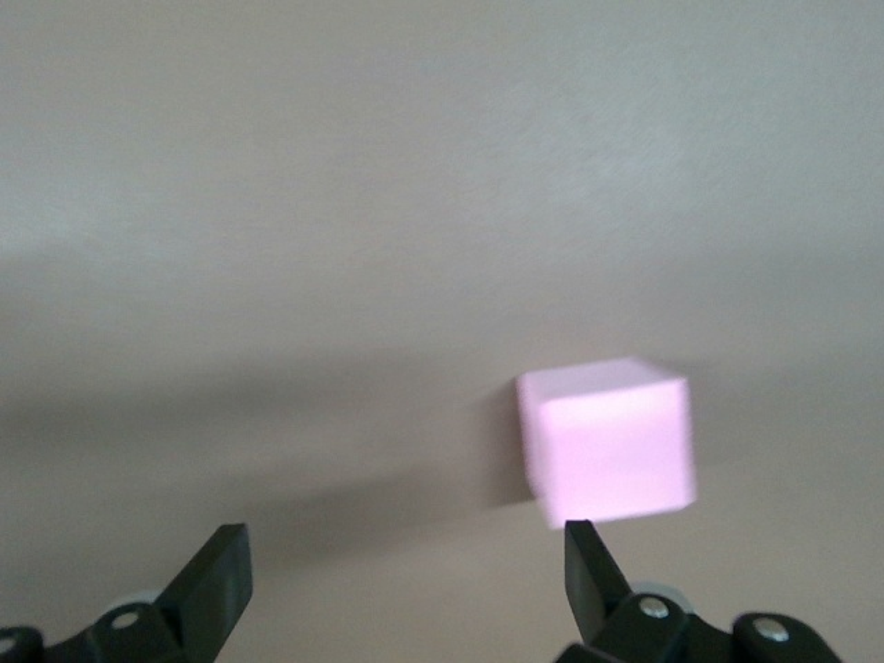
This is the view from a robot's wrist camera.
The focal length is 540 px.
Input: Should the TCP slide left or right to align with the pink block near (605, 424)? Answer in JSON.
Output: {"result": "right"}
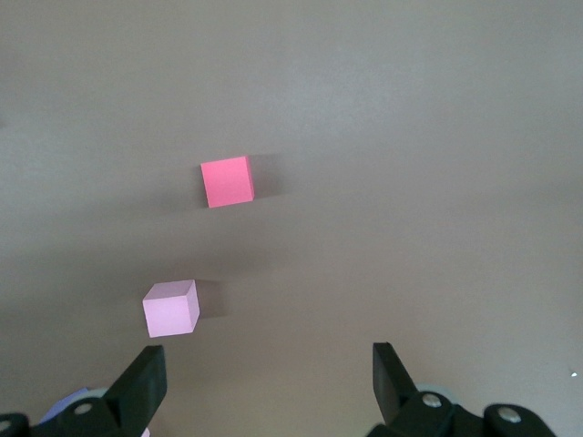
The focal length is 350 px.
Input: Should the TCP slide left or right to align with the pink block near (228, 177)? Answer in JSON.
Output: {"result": "left"}
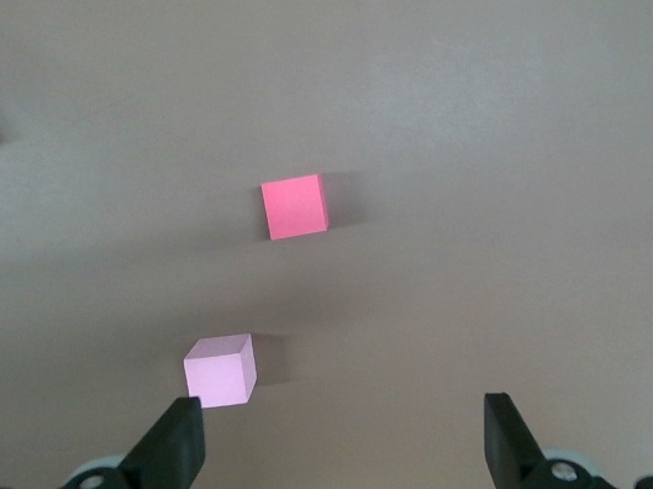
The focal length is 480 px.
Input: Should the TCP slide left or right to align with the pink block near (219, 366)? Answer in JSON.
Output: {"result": "left"}
